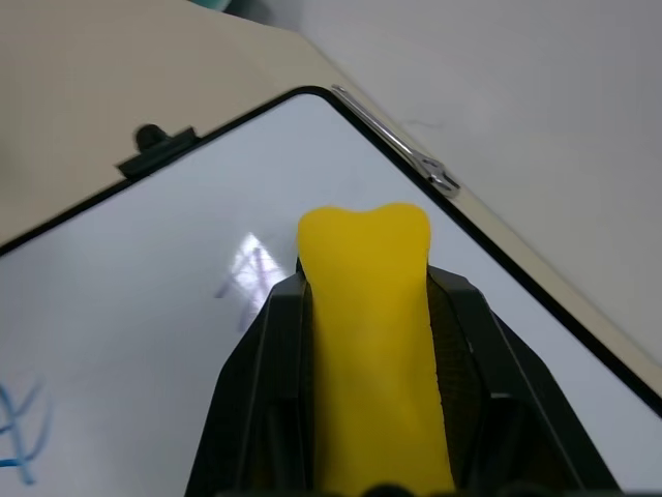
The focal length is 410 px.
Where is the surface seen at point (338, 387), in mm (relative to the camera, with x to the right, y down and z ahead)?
(3, 28, 82)

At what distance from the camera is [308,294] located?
0.089 meters

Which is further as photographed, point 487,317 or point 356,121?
point 356,121

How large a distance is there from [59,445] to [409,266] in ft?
0.343

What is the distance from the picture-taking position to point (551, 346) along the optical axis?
112 millimetres

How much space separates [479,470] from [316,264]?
0.051m

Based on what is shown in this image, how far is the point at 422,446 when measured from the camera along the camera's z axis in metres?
0.078

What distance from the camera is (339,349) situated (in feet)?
0.280

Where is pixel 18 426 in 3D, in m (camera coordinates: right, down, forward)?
(-0.085, 0.049, 0.111)

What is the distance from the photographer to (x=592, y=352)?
0.114 metres

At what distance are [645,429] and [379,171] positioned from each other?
0.103m

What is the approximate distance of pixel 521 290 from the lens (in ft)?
0.397

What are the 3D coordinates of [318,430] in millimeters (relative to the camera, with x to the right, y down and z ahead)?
(-1, 35, 79)

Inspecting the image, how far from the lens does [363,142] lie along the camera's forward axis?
0.481 ft

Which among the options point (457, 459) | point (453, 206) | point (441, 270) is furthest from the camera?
point (453, 206)

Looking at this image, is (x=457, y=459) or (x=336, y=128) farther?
(x=336, y=128)

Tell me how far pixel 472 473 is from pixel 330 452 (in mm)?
25

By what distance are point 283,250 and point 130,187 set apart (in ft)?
0.194

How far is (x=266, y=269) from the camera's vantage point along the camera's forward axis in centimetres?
13.1

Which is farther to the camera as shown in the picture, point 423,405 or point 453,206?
point 453,206

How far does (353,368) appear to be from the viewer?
84 mm

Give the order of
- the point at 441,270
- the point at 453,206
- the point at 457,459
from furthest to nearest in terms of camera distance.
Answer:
the point at 453,206 → the point at 441,270 → the point at 457,459
